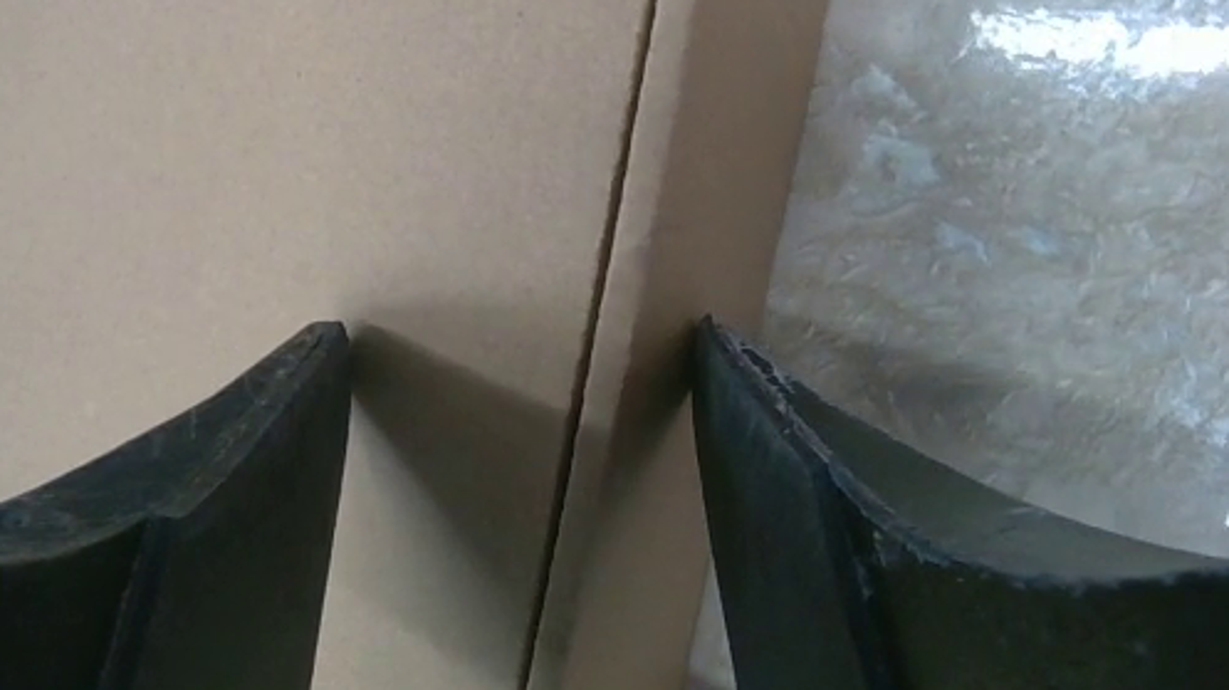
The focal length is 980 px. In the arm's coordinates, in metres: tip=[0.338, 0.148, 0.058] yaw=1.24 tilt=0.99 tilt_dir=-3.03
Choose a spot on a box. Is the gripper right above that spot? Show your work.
Box: at (211, 13)
Spot straight below the gripper: (522, 342)
Offset right in the picture ≈ -0.049 m
Offset up in the picture ≈ 0.052 m
Picture right, in the arm's axes = (cos(yaw), sin(yaw)) = (cos(1.24), sin(1.24)) = (0.325, 0.946)
Picture up, in the arm's axes = (-sin(yaw), cos(yaw)) = (-0.946, 0.325)
Move = offset right × picture right + offset up × picture up = -0.049 × (0.325, 0.946) + 0.052 × (-0.946, 0.325) = (-0.065, -0.029) m
Target = tip + move = (0.338, 0.148) + (-0.065, -0.029) = (0.273, 0.119) m
Length of the move = √((-0.065)² + (-0.029)²) = 0.071 m
Lined up (within 0.02 m)? 0.071 ≥ 0.02, so no
